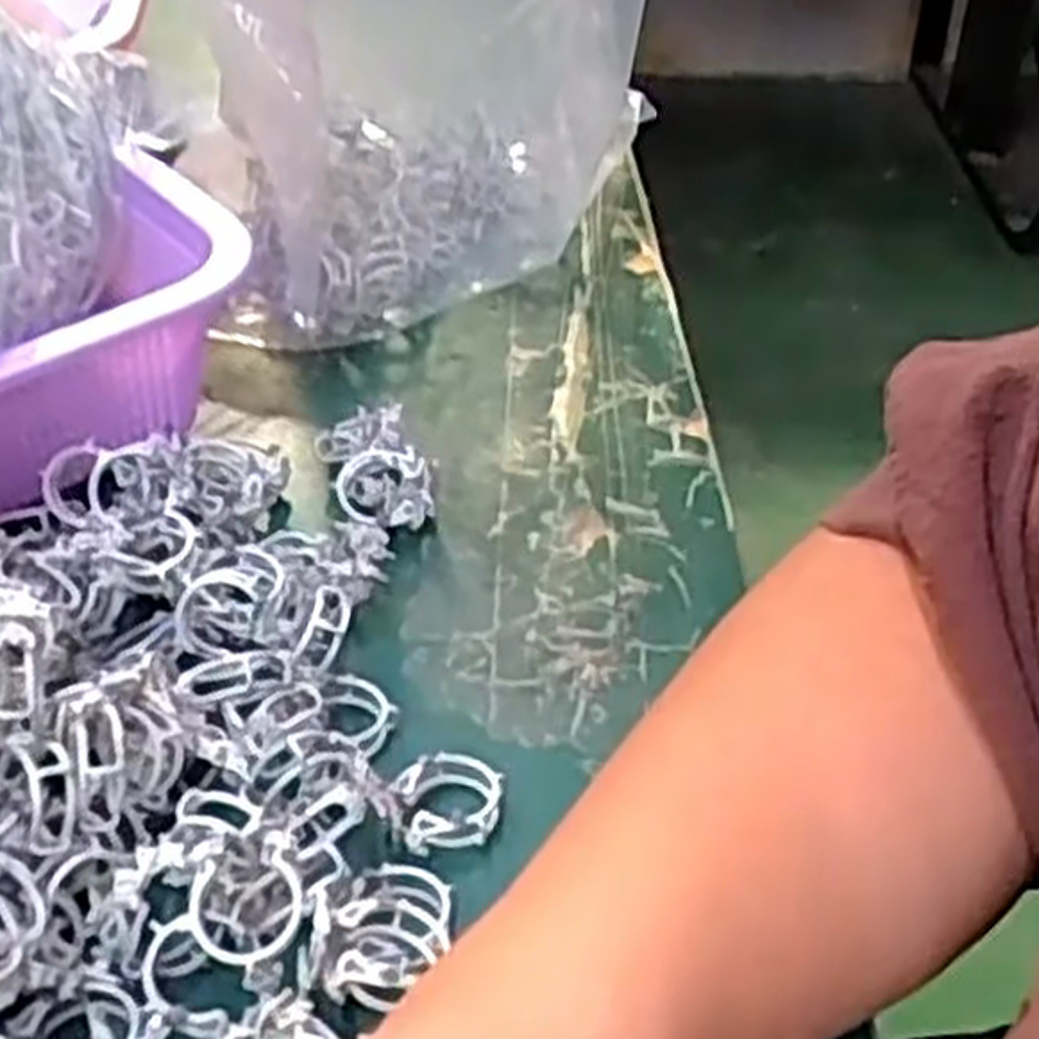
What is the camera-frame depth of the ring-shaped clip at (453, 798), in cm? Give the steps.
Opposite edges: (388, 792), (504, 792)
Real size parallel to the image plane ≈ 3.0 cm
Size in the image = 504 - 388 = 116 px
Focal length ≈ 1380 px
Depth = focal length * real size / size in the image = 1380 * 3.0 / 116 = 35.7 cm
